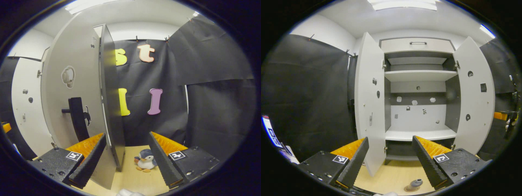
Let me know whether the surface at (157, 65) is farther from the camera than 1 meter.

nope

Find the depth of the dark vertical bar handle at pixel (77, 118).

approximately 0.112 meters

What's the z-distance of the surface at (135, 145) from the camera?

approximately 0.871 meters

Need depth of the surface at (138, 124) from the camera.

approximately 0.862 meters

